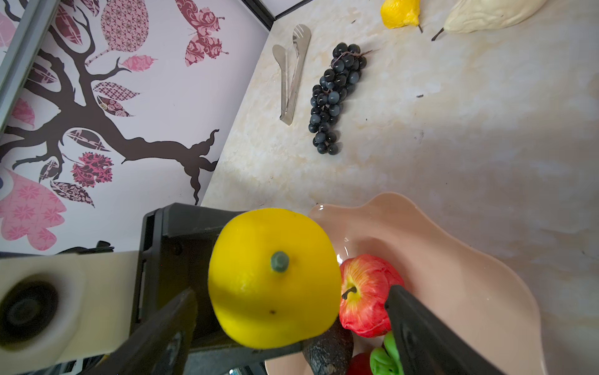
If I'm looking into the lens and want the red apple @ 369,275 moved next to the smooth yellow oval plastic fruit @ 275,309, do I move it to my left or right?
1. right
2. left
1. right

If this photo were flipped horizontally, left to right, would the red apple be on the right or left side of the smooth yellow oval plastic fruit @ 275,309?
1. right
2. left
2. left

If the robot kept only the right half of the image, would the yellow lemon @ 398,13 still be visible?
1. yes
2. no
1. yes

Does hugging the right side of the frame give more or less clearance from the yellow lemon than hugging the left side?
1. more
2. less
2. less

If objects in the photo were listed from top to bottom, which of the yellow lemon or the avocado would come earlier?
1. the avocado
2. the yellow lemon
2. the yellow lemon

Suppose a depth sensor's output is colored so far things are bright and near things are dark. Which of the smooth yellow oval plastic fruit @ 275,309 or the red apple shows up brighter?
1. the smooth yellow oval plastic fruit
2. the red apple
2. the red apple

